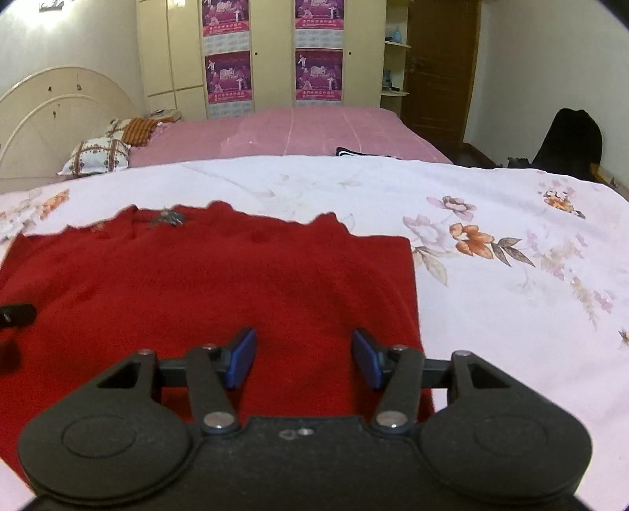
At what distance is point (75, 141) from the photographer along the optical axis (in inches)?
46.42

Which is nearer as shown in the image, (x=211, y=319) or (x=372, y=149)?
(x=211, y=319)

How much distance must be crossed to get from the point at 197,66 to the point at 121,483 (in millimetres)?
2659

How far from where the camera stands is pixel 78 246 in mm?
221

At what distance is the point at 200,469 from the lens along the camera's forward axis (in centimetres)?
4.1

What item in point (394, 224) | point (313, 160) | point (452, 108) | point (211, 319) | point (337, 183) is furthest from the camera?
point (452, 108)

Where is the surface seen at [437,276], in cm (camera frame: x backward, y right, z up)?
(-23.0, 10.8, -0.7)

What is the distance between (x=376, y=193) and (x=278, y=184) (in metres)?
0.117

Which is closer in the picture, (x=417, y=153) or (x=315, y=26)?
(x=417, y=153)

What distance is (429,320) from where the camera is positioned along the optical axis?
7.74 inches

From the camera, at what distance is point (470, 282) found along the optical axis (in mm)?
224

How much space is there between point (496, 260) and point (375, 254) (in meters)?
0.140

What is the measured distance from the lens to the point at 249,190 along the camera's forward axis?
332 mm

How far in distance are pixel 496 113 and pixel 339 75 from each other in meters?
1.646

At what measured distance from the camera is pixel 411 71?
7.547 feet

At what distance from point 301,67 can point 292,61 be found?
0.095 metres

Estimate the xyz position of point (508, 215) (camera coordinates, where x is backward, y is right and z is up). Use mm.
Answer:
(-305, 252, 66)

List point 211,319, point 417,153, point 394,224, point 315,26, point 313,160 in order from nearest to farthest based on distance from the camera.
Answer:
point 211,319
point 394,224
point 313,160
point 417,153
point 315,26

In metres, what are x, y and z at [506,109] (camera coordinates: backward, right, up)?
(-2.036, 1.897, 1.524)

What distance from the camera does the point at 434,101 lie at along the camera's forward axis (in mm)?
2509

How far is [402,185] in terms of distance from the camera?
348 millimetres

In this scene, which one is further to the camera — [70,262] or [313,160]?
[313,160]

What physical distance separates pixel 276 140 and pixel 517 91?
2.381m
